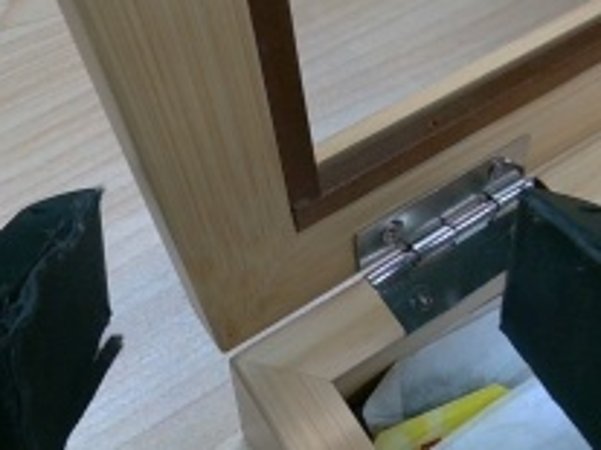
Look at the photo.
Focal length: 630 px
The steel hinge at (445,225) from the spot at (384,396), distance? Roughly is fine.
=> 4 centimeters
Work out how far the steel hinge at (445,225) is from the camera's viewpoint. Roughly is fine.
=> 11 centimeters
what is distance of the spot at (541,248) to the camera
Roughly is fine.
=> 9 centimeters
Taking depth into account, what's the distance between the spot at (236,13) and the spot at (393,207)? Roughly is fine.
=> 5 centimeters
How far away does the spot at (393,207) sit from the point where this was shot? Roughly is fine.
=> 11 centimeters
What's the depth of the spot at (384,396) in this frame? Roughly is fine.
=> 12 centimeters
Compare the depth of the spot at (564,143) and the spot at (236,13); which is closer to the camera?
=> the spot at (236,13)
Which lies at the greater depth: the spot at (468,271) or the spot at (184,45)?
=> the spot at (468,271)
